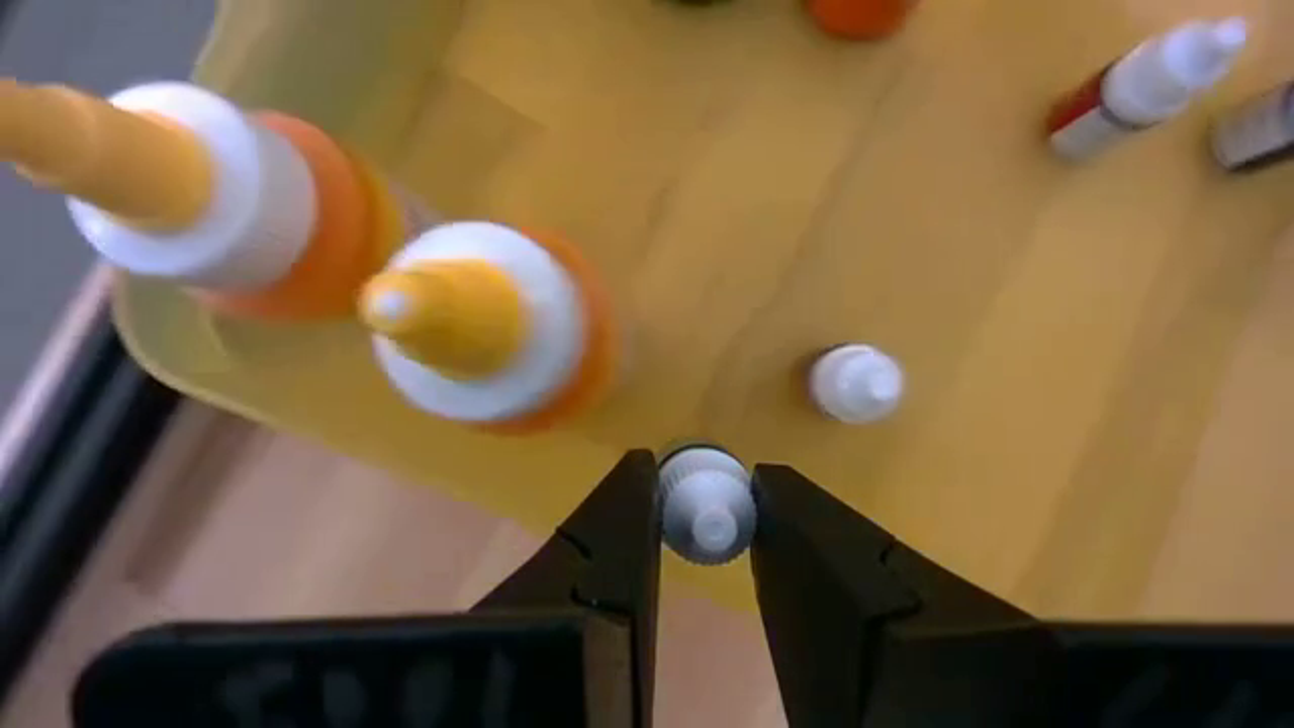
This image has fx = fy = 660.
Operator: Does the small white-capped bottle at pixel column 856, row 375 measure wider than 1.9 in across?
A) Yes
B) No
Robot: B
